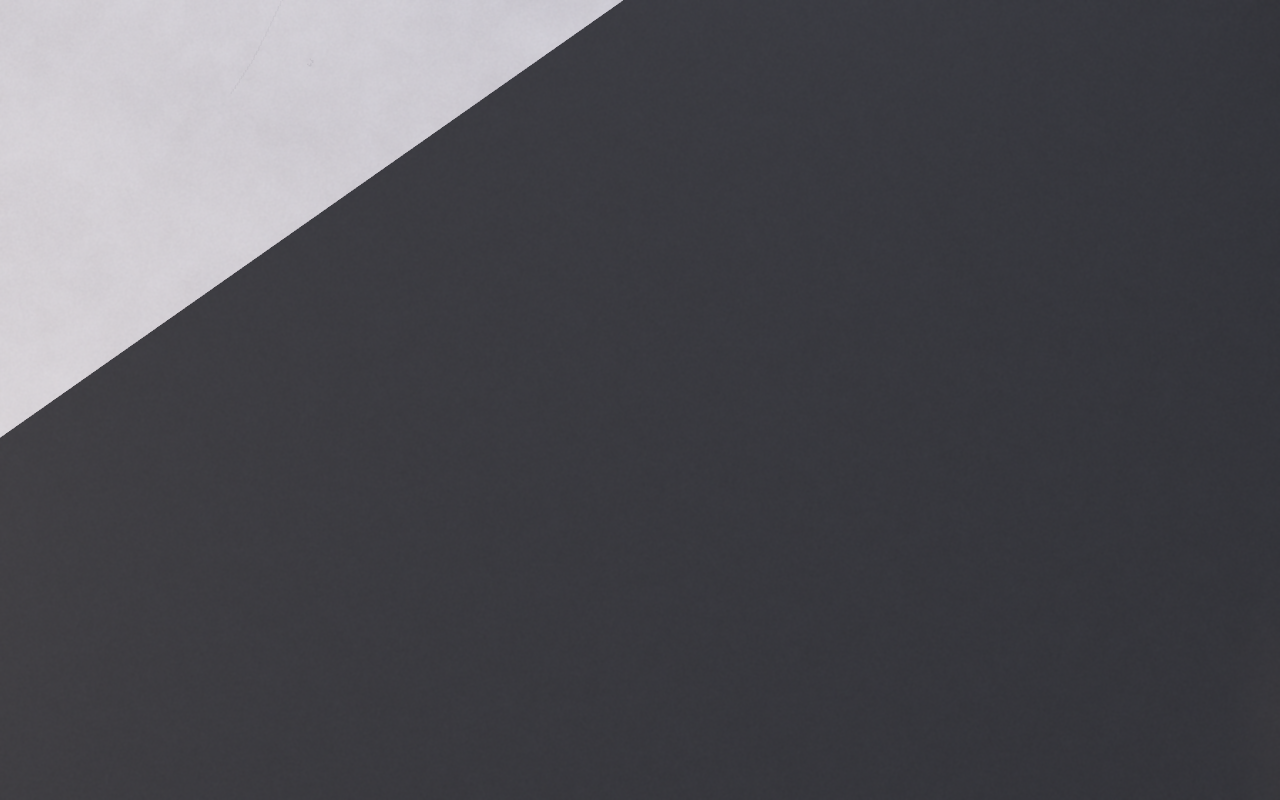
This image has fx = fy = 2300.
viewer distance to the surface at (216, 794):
26 cm
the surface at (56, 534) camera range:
27 cm
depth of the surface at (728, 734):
26 cm
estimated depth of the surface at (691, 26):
28 cm
